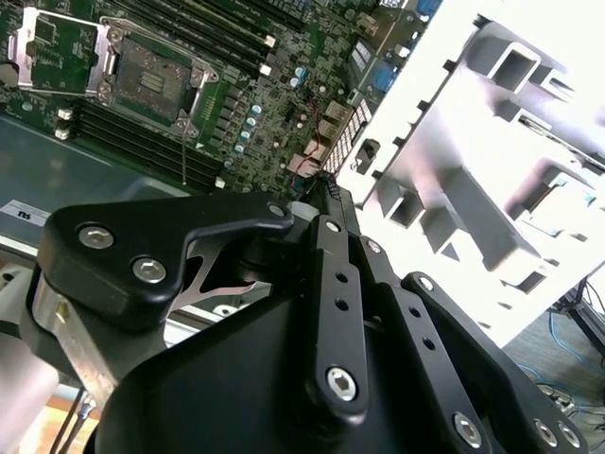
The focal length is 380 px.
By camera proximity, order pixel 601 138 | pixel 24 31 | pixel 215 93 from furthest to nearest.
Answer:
pixel 601 138 > pixel 215 93 > pixel 24 31

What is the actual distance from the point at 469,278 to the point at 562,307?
0.902 metres

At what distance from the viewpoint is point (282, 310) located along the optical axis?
85mm

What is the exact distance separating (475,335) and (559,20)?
1.069ft

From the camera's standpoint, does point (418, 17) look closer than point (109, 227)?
No

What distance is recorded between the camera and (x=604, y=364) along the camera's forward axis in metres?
1.717

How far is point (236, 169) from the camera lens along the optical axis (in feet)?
1.206

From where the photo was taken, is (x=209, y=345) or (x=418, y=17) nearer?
(x=209, y=345)

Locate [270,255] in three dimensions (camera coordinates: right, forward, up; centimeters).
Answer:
(-0.9, 11.1, -0.9)

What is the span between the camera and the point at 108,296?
2.72 inches

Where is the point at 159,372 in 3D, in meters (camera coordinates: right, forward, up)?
(-0.023, 0.060, -0.024)

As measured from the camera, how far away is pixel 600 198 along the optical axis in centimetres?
38.9

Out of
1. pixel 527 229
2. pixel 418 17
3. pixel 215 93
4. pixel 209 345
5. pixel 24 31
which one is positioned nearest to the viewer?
pixel 209 345

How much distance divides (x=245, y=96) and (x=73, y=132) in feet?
0.543

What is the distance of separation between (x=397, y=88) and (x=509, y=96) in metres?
0.218

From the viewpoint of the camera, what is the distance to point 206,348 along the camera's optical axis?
0.067m

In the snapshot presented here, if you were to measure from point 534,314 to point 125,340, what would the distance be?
21.30 inches

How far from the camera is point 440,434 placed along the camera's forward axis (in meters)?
0.064

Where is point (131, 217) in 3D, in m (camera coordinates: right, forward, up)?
(-0.039, 0.085, 0.002)

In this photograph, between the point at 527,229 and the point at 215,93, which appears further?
the point at 527,229

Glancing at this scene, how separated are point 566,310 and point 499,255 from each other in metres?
1.099

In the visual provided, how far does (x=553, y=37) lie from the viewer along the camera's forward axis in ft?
1.017

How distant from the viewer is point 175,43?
1.013 ft
